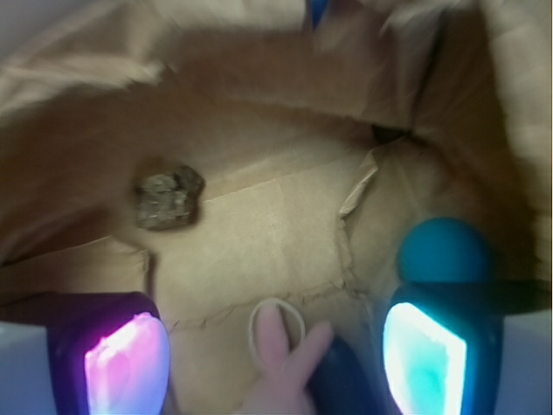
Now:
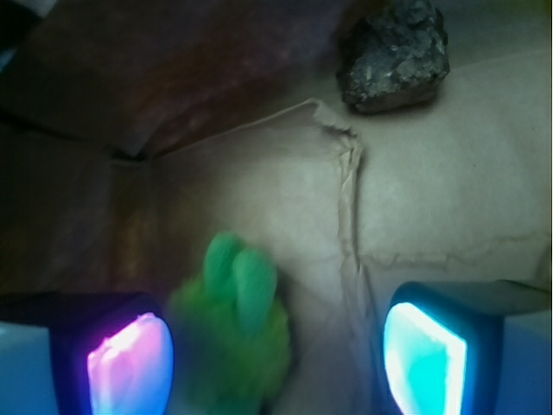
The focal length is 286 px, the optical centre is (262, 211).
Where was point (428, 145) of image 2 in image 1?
[193, 250]
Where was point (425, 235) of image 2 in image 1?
[192, 308]
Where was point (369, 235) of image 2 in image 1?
[160, 311]
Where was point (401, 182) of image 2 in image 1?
[178, 275]
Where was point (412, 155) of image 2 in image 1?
[184, 257]
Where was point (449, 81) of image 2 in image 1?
[206, 208]
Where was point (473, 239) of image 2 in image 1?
[218, 308]
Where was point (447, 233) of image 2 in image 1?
[204, 305]
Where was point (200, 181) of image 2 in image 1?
[49, 279]
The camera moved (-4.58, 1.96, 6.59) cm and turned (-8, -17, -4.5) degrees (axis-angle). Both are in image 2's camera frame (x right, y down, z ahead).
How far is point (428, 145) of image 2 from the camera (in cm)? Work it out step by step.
In image 1: (193, 250)
Lens distortion: small
Corrected for the turn = (193, 250) rotated by (8, 17, 4.5) degrees = (278, 207)
Disparity in x = 278 - 428 = -150 px
Pixels from centre = 278 - 262 = 16 px
Depth = (focal length × move right - pixels from centre × move ahead) / disparity = (286 × (-4.58) - 16 × 6.59) / (-150) = (-1309.88 - 105.44) / (-150) = -1415.32 / (-150) = 9.4 cm
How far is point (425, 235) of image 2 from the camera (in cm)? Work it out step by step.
In image 1: (192, 308)
Lens distortion: small
Corrected for the turn = (192, 308) rotated by (8, 17, 4.5) degrees = (274, 261)
Disparity in x = 274 - 425 = -151 px
Pixels from centre = 274 - 262 = 12 px
Depth = (focal length × move right - pixels from centre × move ahead) / disparity = (286 × (-4.58) - 12 × 6.59) / (-151) = (-1309.88 - 79.08) / (-151) = -1388.96 / (-151) = 9.2 cm
